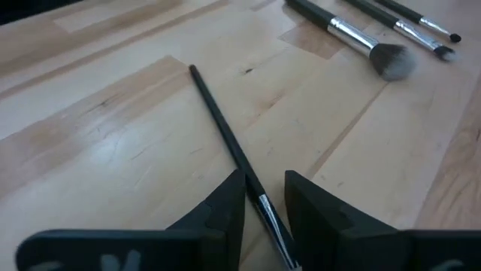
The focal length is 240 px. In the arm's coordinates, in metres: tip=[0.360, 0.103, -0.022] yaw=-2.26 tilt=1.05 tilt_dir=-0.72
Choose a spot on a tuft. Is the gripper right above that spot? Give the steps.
Tuft: pixel (391, 59)
Where the gripper would land: (264, 177)
Offset right in the image ≈ 0.090 m
Offset up in the image ≈ 0.087 m
Image right, in the arm's axes = (cos(yaw), sin(yaw)) = (cos(-2.26), sin(-2.26)) = (-0.636, -0.772)
Image up, in the arm's axes = (-sin(yaw), cos(yaw)) = (0.772, -0.636)
Move = offset right · image right + offset up · image up = 0.090 · (-0.636, -0.772) + 0.087 · (0.772, -0.636) = (0.010, -0.125) m
Goal = tip + move = (0.360, 0.103) + (0.010, -0.125) = (0.370, -0.022) m
Length of the move = √(0.010² + (-0.125)²) = 0.125 m
Lined up (within 0.02 m)? 0.125 ≥ 0.02, so no
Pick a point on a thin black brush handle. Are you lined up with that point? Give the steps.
Thin black brush handle: pixel (413, 17)
Where the gripper would land: (264, 177)
Offset right in the image ≈ 0.140 m
Offset up in the image ≈ 0.160 m
Image right, in the arm's axes = (cos(yaw), sin(yaw)) = (cos(-2.26), sin(-2.26)) = (-0.636, -0.772)
Image up, in the arm's axes = (-sin(yaw), cos(yaw)) = (0.772, -0.636)
Move = offset right · image right + offset up · image up = 0.140 · (-0.636, -0.772) + 0.160 · (0.772, -0.636) = (0.034, -0.210) m
Goal = tip + move = (0.360, 0.103) + (0.034, -0.210) = (0.394, -0.107) m
Length of the move = √(0.034² + (-0.210)²) = 0.213 m
Lined up (within 0.02 m)? 0.213 ≥ 0.02, so no
